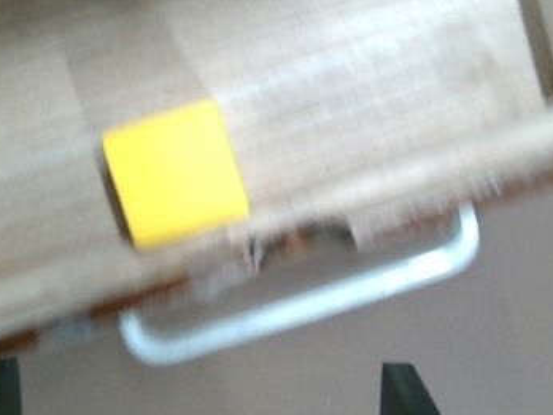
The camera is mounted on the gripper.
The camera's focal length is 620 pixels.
Getting the TCP in line with the drawer at [413, 48] takes 0.104 metres to the right and 0.096 metres up.
Getting the TCP in line with the yellow block at [174, 170] takes 0.023 metres to the left and 0.035 metres up.
The gap from the gripper tips to the handle at [156, 345] is around 0.267 metres.
